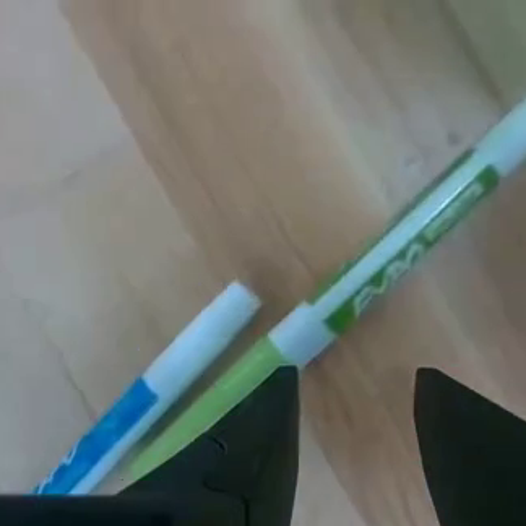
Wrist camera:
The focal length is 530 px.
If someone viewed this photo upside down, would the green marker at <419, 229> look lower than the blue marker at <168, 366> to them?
Yes.

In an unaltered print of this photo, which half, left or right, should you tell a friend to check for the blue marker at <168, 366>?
Left.

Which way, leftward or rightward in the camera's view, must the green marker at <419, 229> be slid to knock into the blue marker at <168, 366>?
Leftward.

